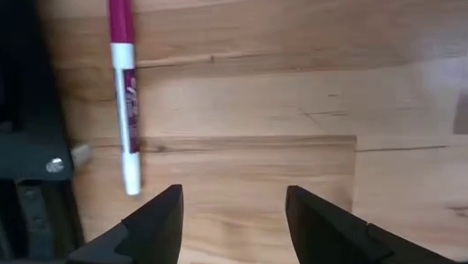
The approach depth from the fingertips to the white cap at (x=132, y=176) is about 7 centimeters.
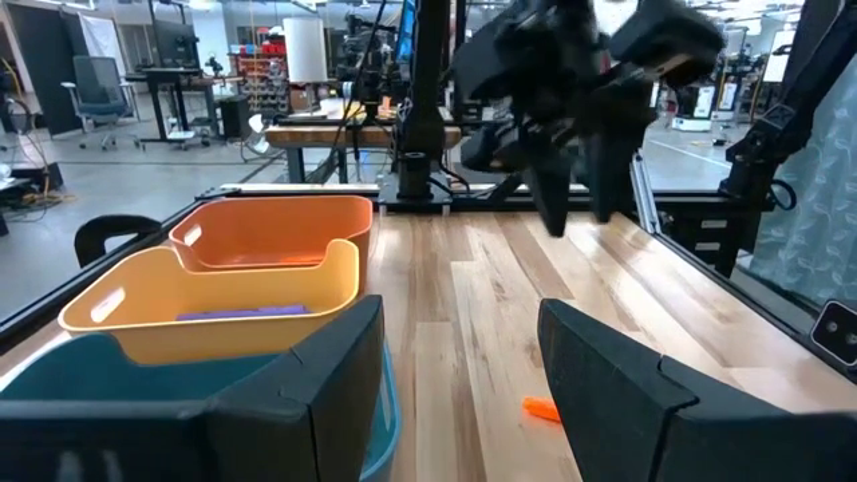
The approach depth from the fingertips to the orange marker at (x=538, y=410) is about 17 centimeters.
